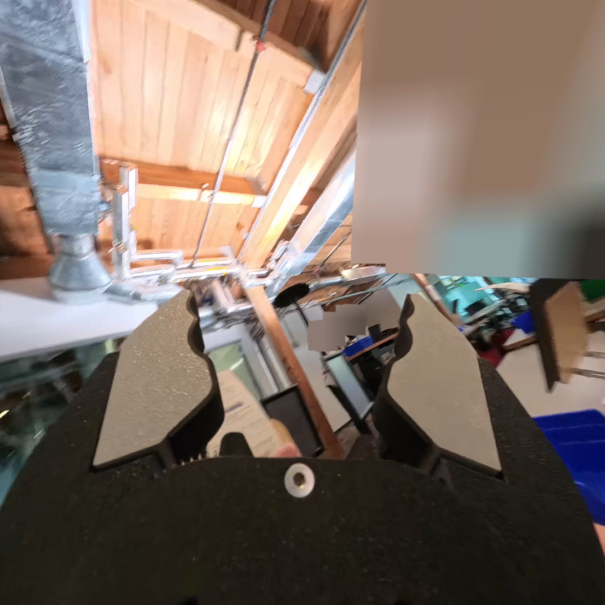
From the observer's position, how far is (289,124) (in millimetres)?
2619

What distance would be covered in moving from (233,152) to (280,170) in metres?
0.52

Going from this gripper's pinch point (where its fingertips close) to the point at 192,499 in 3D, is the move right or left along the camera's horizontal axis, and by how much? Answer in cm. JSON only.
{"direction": "left", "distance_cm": 1.9}

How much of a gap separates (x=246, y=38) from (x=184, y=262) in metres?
2.26

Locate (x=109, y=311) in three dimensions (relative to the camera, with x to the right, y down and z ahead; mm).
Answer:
(-2001, 93, 2632)

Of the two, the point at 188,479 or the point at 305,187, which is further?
the point at 305,187

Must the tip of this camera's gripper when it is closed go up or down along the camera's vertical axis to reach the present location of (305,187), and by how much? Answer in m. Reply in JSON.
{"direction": "up", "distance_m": 1.231}

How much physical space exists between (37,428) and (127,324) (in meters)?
4.36

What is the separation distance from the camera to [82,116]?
136.7 cm

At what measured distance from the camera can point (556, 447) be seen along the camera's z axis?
51.1 cm

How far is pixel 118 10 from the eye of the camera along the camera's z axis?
1.49m

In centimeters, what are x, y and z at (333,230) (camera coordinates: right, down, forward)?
(39.3, -91.7, 324.6)

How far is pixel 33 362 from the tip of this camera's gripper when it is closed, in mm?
4044

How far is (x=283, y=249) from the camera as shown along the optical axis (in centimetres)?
349.0

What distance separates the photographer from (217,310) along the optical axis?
3896 mm

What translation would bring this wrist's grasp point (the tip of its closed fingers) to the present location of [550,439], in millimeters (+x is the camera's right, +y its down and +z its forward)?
(508, 288, 374)

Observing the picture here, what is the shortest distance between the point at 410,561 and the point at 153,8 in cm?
225.2

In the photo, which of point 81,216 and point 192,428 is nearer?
point 192,428

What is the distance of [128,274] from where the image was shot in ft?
8.27

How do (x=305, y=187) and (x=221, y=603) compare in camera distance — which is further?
(x=305, y=187)

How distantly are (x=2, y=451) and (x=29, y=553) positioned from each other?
7.36 meters

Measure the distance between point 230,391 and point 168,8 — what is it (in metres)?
2.05

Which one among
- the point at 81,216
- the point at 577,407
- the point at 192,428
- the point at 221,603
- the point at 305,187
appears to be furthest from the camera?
the point at 305,187

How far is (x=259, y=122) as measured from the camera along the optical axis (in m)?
2.47

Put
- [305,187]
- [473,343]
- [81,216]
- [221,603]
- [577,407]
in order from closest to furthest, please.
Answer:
[221,603], [577,407], [81,216], [305,187], [473,343]

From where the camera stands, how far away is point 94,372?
0.07 meters

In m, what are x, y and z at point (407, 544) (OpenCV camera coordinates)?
(0.017, 0.040, 0.042)
